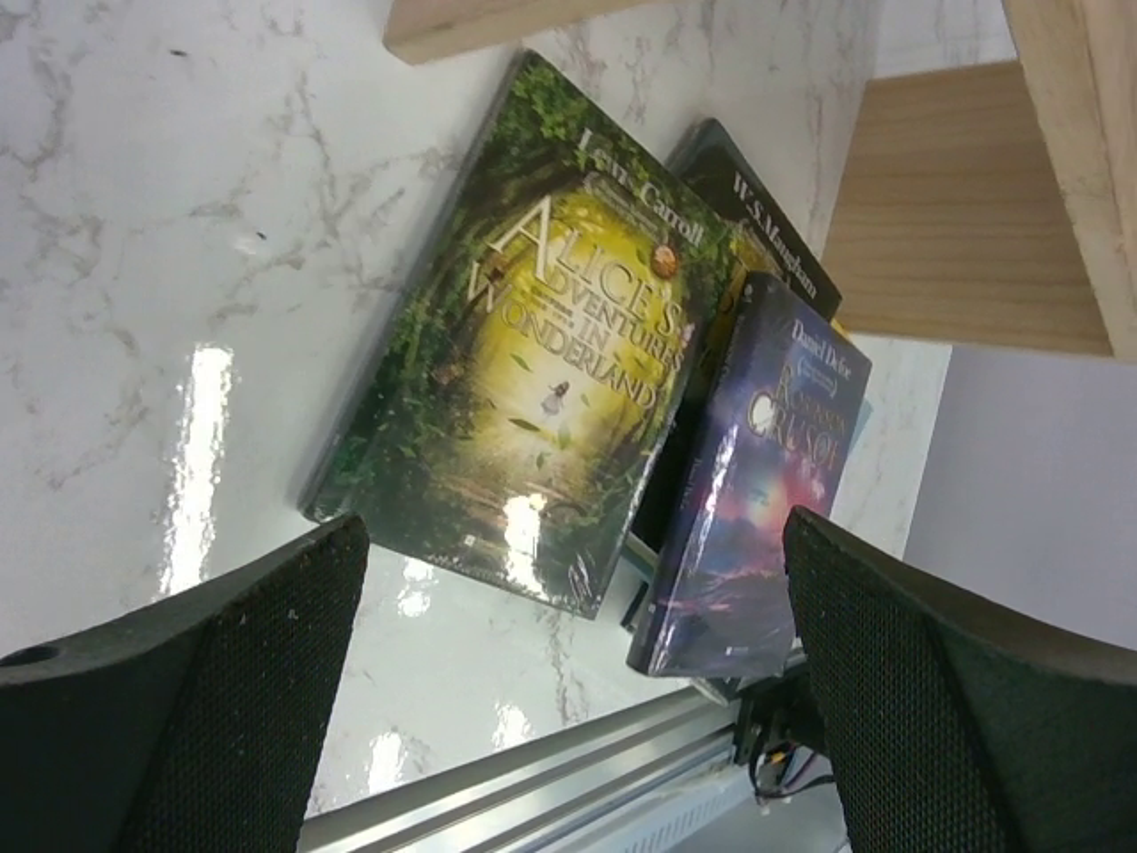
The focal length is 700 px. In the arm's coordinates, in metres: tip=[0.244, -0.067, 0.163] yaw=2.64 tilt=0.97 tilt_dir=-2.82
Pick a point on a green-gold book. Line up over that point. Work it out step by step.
Green-gold book: pixel (500, 436)
Going straight down, the gripper lands at: (273, 412)
Error right in the image ≈ 0.086 m
Error up in the image ≈ -0.019 m
Image right, in the arm's axes = (cos(yaw), sin(yaw)) = (cos(2.64), sin(2.64)) = (-0.877, 0.481)
Image up, in the arm's axes = (-sin(yaw), cos(yaw)) = (-0.481, -0.877)
Move = error right × image right + error up × image up = 0.086 × (-0.877, 0.481) + (-0.019) × (-0.481, -0.877) = (-0.066, 0.058) m
Goal = tip + move = (0.244, -0.067) + (-0.066, 0.058) = (0.178, -0.009) m
Length of the move = √((-0.066)² + 0.058²) = 0.088 m
Already lined up (within 0.02 m)? 0.088 ≥ 0.02, so no
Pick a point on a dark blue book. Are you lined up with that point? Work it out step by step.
Dark blue book: pixel (779, 422)
Going straight down, the gripper lands at: (273, 412)
Error right in the image ≈ 0.251 m
Error up in the image ≈ -0.033 m
Image right, in the arm's axes = (cos(yaw), sin(yaw)) = (cos(2.64), sin(2.64)) = (-0.877, 0.481)
Image up, in the arm's axes = (-sin(yaw), cos(yaw)) = (-0.481, -0.877)
Move = error right × image right + error up × image up = 0.251 × (-0.877, 0.481) + (-0.033) × (-0.481, -0.877) = (-0.204, 0.150) m
Goal = tip + move = (0.244, -0.067) + (-0.204, 0.150) = (0.040, 0.083) m
Length of the move = √((-0.204)² + 0.150²) = 0.253 m
Lined up (within 0.02 m)? 0.253 ≥ 0.02, so no
